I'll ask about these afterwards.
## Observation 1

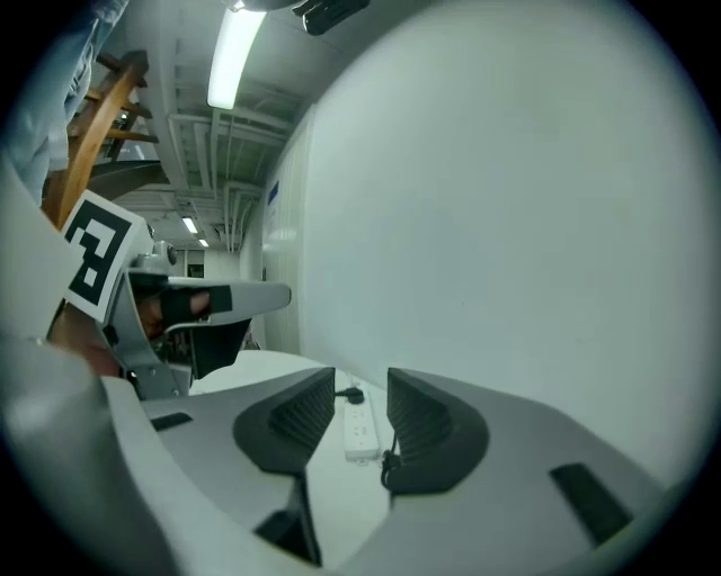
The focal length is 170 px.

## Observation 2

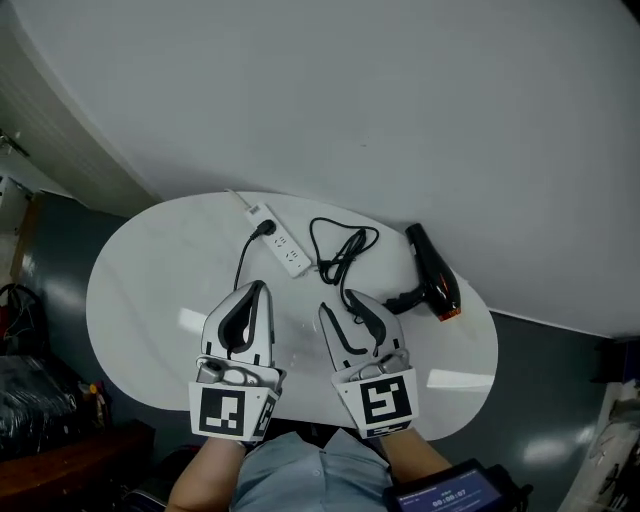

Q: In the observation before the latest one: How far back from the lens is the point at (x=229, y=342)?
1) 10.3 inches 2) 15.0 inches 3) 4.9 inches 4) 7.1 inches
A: 3
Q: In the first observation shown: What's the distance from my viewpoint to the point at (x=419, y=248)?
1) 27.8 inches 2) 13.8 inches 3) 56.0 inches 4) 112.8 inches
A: 2
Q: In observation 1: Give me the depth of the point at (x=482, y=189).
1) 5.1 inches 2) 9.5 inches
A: 2
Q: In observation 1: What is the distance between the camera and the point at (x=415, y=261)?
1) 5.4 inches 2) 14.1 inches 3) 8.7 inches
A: 2
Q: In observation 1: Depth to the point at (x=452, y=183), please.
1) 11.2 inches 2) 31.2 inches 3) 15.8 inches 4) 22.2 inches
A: 1
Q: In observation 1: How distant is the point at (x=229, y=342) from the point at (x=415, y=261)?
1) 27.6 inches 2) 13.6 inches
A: 2
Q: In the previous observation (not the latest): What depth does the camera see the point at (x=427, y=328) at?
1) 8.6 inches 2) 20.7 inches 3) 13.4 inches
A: 3
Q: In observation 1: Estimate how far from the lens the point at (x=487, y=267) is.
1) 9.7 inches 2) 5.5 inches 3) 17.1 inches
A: 1
